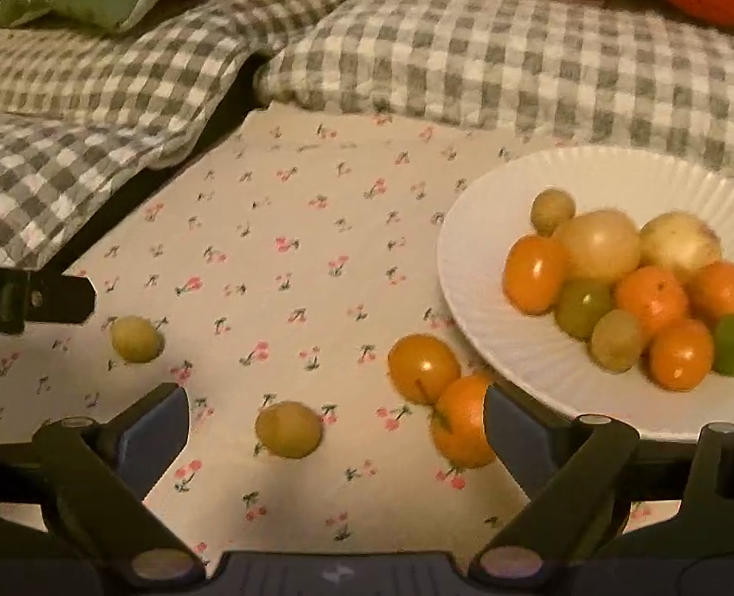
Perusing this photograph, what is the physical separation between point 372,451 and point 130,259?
21.6 centimetres

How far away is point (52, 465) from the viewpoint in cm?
7.5

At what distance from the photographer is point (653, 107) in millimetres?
384

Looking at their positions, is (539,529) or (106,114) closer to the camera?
(539,529)

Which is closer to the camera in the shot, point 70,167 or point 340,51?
point 70,167

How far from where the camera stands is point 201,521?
24.0 centimetres

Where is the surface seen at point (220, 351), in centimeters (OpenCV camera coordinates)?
(-7.8, 2.9, 31.0)

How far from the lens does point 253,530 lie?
236mm

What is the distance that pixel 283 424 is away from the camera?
253mm

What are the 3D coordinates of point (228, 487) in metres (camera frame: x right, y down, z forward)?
(-0.061, 0.086, 0.252)

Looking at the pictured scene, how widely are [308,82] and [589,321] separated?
0.317 metres

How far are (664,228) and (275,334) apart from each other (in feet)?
0.708

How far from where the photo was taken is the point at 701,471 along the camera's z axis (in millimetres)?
73

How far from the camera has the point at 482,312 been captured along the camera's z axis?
269mm

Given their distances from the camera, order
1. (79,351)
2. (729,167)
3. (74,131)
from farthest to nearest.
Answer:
1. (74,131)
2. (729,167)
3. (79,351)

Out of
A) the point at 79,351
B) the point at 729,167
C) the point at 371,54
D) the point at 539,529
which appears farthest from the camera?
the point at 371,54

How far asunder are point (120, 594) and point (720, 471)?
0.267ft

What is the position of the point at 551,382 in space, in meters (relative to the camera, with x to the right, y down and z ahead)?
(0.077, 0.036, 0.235)

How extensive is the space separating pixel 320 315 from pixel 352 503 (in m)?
0.114

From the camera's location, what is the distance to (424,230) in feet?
1.201

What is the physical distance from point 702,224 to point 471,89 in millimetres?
221

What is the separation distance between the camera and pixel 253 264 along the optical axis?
357 millimetres
